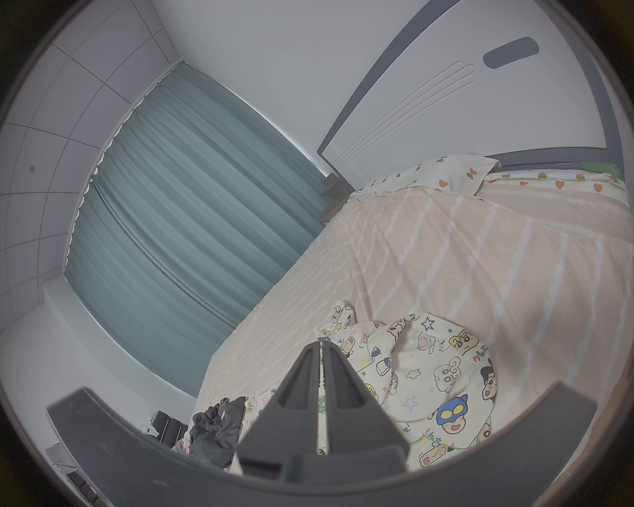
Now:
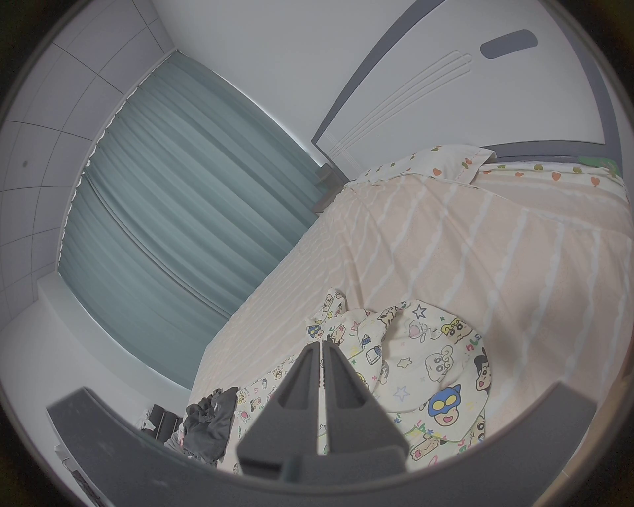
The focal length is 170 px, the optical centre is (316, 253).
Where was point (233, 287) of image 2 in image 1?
[240, 297]
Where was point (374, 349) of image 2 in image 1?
[384, 360]
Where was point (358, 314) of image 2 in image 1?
[367, 326]
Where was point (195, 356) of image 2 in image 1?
[201, 364]
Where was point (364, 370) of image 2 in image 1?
[374, 381]
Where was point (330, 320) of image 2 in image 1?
[339, 331]
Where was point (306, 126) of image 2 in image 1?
[312, 136]
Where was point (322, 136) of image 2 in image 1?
[327, 147]
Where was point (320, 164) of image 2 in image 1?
[326, 174]
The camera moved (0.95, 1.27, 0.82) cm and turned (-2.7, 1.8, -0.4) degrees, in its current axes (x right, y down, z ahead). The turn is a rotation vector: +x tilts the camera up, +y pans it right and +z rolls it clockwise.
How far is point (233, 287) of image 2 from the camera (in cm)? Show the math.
Match in image 1: (240, 297)
Lens distortion: small
Without the rotation = (240, 297) rotated by (2.7, -1.8, 0.4) degrees = (234, 289)
Parallax in y = 289 - 287 = 2 px, too small to triangulate
Depth by eye ≈ 161.3 cm
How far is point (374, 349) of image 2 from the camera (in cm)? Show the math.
Match in image 1: (384, 360)
Lens distortion: too large to triangulate
Depth by eye ≈ 25.2 cm
